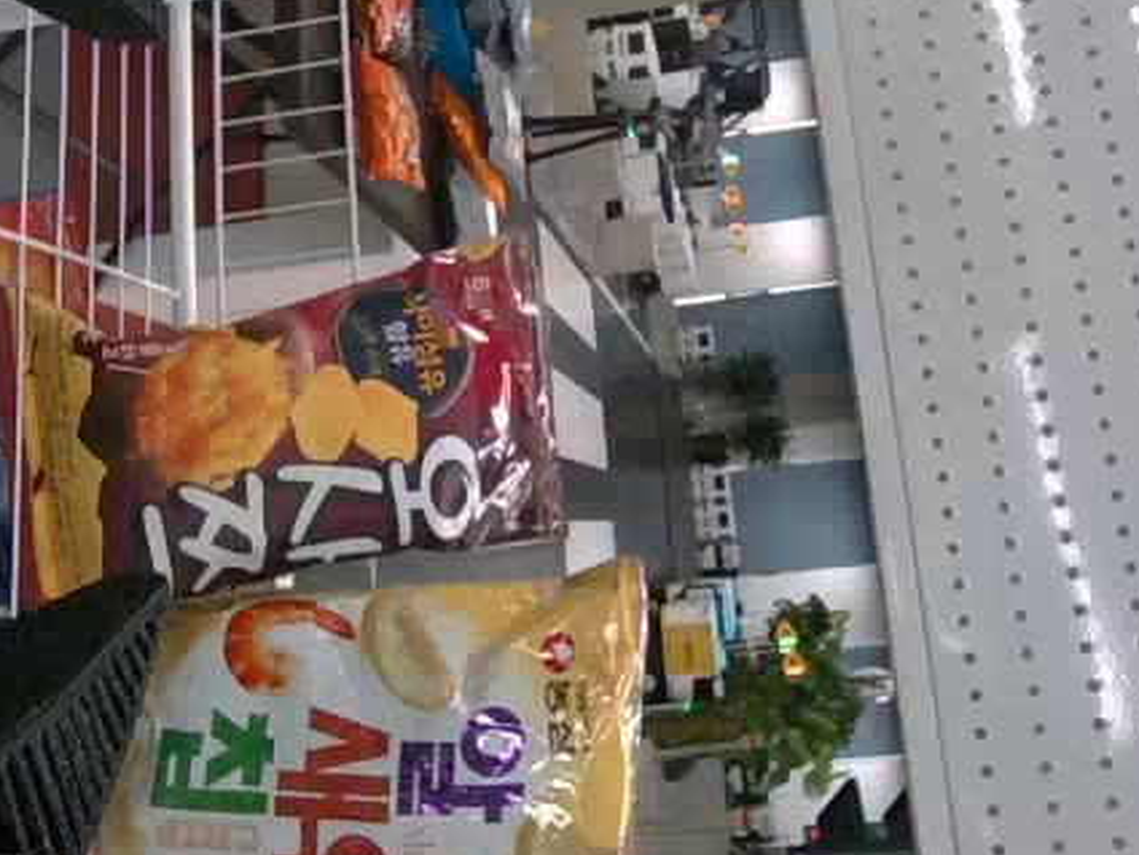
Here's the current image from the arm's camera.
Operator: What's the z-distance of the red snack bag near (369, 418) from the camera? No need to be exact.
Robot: about 48 cm
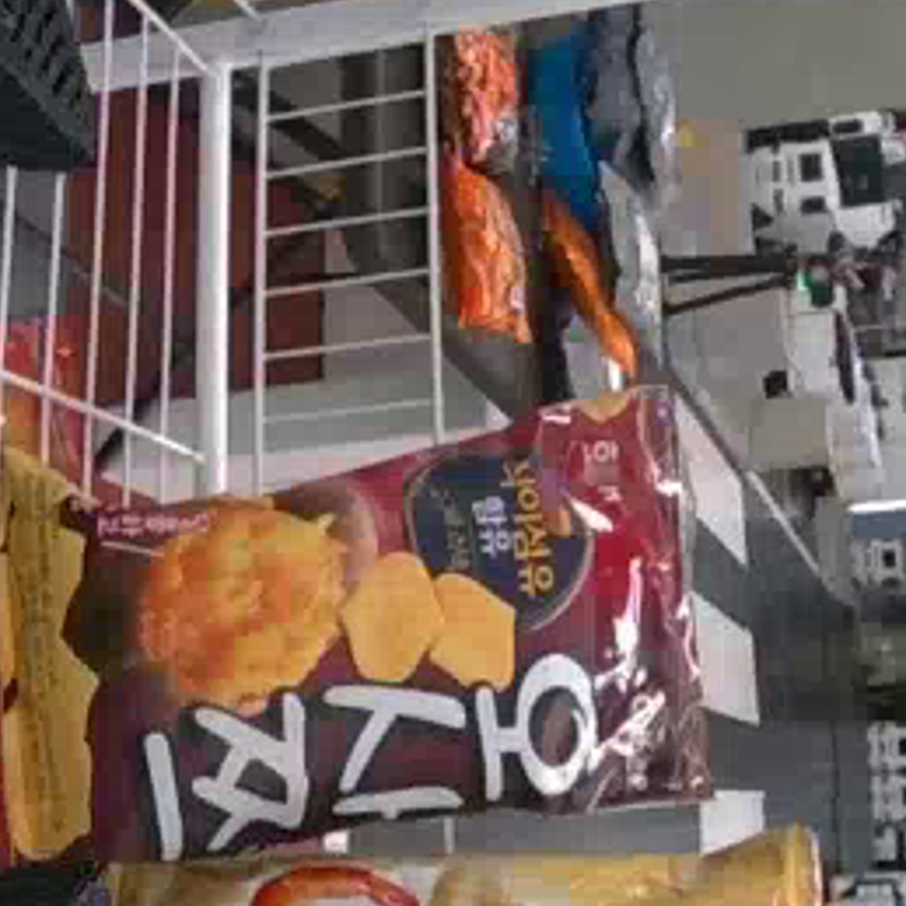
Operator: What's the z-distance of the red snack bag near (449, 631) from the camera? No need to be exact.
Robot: about 46 cm
